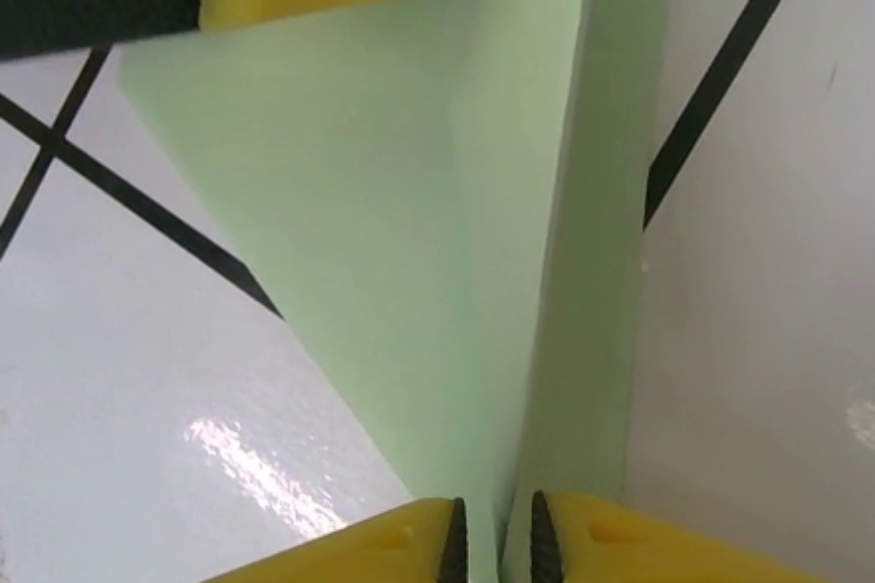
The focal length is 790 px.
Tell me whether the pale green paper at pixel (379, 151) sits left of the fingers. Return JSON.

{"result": true}

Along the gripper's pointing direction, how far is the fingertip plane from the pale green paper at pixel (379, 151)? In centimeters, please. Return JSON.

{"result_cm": 4.9}

